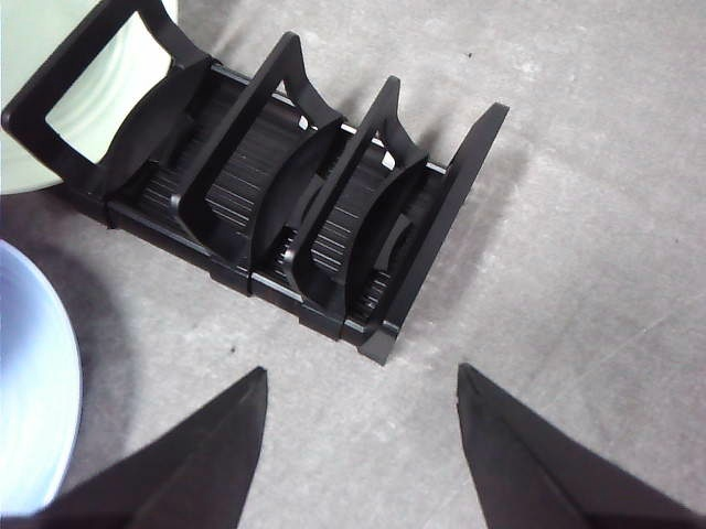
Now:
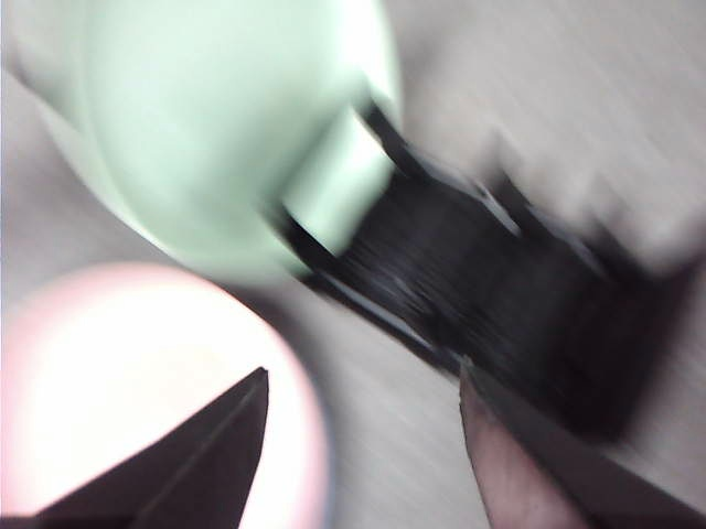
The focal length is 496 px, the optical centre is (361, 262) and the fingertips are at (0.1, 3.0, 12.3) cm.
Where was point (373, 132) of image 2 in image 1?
[148, 26]
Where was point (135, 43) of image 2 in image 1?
out of view
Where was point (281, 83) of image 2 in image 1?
out of view
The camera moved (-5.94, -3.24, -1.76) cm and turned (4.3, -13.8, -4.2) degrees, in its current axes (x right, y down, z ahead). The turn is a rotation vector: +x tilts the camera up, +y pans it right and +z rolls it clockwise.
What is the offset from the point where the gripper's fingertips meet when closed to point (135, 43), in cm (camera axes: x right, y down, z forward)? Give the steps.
In image 1: out of view, so can't triangulate
Depth ≈ 24.5 cm
Right of the camera = (x − centre x) × depth / focal length = (135 − 361) × 24.5 / 496 = -11.2 cm
Down from the camera = (y − centre y) × depth / focal length = (43 − 262) × 24.5 / 496 = -10.8 cm
Offset = (right, down, depth) − fingertips = (-11.2, -10.8, 24.5) − (0.1, 3.0, 12.3) = (-11.3, -13.8, 12.2) cm
Between the fingers? no
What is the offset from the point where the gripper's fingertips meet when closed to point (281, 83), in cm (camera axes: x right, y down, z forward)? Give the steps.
In image 1: out of view, so can't triangulate
Depth ≈ 31.7 cm
Right of the camera = (x − centre x) × depth / focal length = (281 − 361) × 31.7 / 496 = -5.1 cm
Down from the camera = (y − centre y) × depth / focal length = (83 − 262) × 31.7 / 496 = -11.4 cm
Offset = (right, down, depth) − fingertips = (-5.1, -11.4, 31.7) − (0.1, 3.0, 12.3) = (-5.2, -14.4, 19.4) cm
Between the fingers? no
